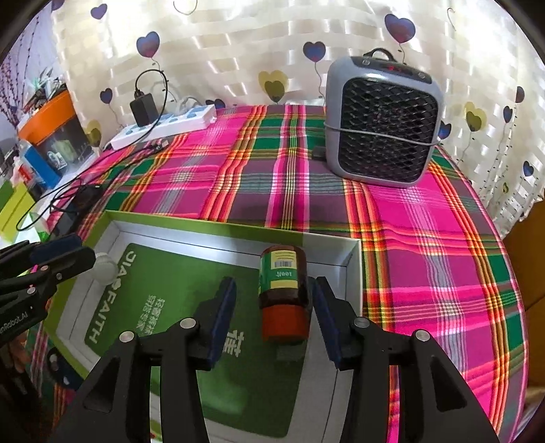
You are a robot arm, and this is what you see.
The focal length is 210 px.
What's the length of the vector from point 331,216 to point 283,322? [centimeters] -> approx 11.4 cm
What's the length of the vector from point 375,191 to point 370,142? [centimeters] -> approx 5.6 cm
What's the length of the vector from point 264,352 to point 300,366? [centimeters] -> approx 2.5 cm
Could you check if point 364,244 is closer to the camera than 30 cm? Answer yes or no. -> yes
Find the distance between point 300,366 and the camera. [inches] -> 4.3 in, roughly.
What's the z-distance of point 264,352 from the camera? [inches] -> 4.6 in or so.
